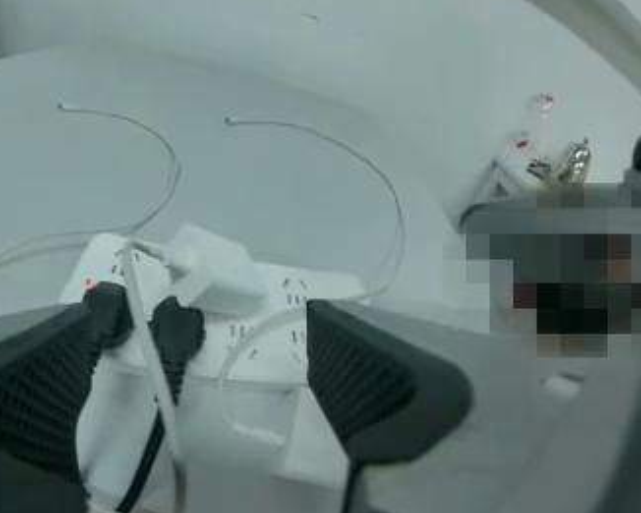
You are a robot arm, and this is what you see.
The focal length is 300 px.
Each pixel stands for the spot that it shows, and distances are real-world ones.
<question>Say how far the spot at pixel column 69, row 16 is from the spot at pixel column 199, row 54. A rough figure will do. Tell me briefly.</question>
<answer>Around 27 inches.</answer>
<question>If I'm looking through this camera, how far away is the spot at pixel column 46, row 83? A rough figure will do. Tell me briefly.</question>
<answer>Close to 13 inches.</answer>
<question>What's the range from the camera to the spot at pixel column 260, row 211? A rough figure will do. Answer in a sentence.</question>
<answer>The depth is 14 inches.</answer>
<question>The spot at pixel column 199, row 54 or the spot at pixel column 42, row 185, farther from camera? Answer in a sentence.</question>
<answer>The more distant is the spot at pixel column 199, row 54.</answer>
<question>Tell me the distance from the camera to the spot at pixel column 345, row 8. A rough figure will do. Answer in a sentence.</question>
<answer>It's 31 inches away.</answer>
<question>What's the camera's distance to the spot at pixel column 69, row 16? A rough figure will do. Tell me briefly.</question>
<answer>Roughly 26 inches.</answer>
